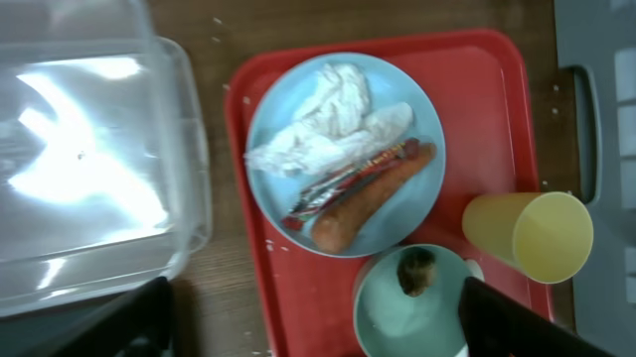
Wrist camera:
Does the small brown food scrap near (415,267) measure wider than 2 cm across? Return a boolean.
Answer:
true
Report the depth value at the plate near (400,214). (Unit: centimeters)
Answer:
The depth is 31.5 cm.
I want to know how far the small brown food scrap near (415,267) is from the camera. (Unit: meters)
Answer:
Roughly 0.301 m from the viewpoint.
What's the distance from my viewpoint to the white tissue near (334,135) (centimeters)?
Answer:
28.2 cm from the camera.
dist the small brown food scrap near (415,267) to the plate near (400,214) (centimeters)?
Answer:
~5.1 cm
